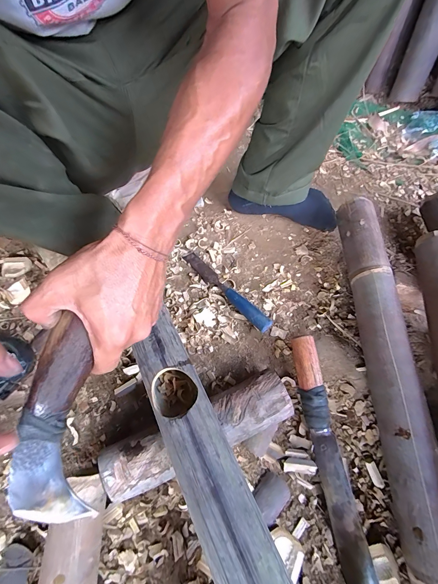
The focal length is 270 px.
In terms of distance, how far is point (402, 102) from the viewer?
734 mm

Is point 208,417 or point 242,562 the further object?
point 208,417

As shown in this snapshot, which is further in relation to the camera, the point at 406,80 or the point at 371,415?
the point at 406,80

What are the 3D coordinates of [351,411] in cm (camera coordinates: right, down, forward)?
(20.8, 18.7, 42.3)

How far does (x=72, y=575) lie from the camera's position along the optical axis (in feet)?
0.986

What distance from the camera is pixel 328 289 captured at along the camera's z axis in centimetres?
51.6

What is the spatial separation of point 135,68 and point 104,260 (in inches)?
9.32

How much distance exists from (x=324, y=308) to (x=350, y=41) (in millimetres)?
374

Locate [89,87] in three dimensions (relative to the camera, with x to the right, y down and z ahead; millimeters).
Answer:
(-130, -204, 270)

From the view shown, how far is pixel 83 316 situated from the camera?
0.205m

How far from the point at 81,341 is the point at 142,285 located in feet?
0.223

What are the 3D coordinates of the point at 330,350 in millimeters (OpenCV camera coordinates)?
(184, 96, 445)

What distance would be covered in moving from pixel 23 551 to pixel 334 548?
1.341 ft

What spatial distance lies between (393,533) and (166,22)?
2.192 ft

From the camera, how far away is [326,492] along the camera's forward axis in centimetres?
37.2

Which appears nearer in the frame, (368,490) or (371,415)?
(368,490)

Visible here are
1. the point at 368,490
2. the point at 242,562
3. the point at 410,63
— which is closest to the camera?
the point at 242,562

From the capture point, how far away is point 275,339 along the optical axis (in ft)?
1.551

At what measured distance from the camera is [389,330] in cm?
39.9

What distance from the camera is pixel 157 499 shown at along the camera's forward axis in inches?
14.84

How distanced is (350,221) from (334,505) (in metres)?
0.438

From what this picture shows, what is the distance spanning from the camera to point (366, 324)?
0.425 meters

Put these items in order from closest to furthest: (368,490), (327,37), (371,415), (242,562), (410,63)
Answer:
(242,562)
(327,37)
(368,490)
(371,415)
(410,63)
